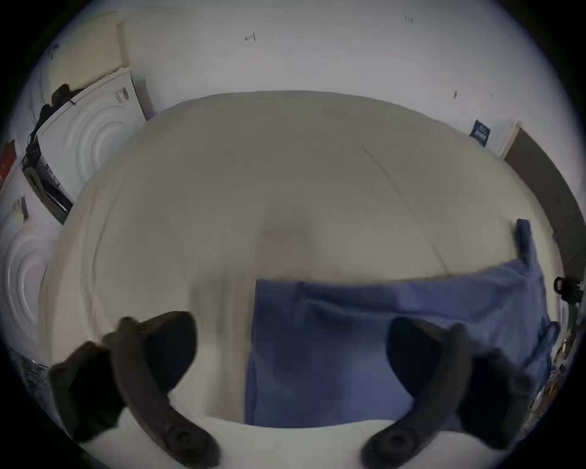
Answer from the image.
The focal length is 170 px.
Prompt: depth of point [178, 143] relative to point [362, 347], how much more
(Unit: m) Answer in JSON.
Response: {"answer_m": 0.179}

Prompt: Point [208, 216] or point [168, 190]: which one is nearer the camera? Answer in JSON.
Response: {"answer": "point [208, 216]"}

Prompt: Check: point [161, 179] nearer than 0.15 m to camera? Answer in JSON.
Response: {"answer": false}

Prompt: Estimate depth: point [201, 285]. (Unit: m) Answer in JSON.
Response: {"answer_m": 0.131}

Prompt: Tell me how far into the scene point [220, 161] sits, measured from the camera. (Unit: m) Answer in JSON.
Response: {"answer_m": 0.226}

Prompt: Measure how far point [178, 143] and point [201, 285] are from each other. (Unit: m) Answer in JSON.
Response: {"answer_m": 0.326}

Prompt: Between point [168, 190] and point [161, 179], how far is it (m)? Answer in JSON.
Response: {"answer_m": 0.046}

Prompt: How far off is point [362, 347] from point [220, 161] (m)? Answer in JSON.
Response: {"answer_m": 0.277}

